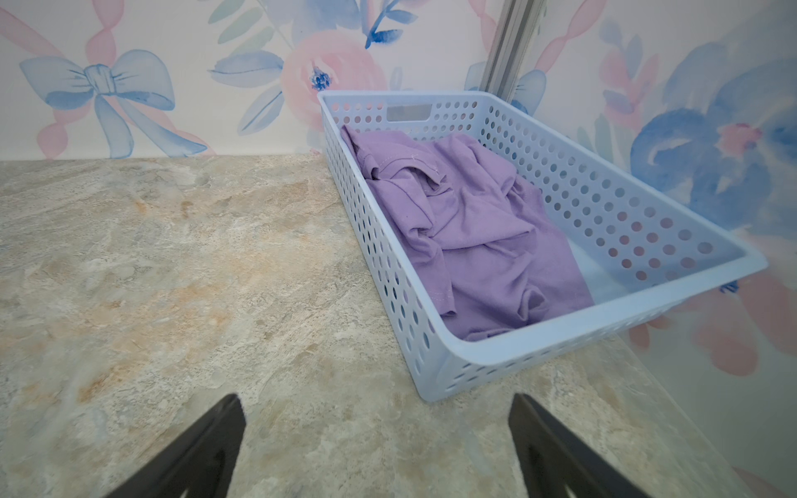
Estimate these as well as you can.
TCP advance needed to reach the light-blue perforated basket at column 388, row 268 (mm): 110
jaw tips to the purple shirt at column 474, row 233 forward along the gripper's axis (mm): 186
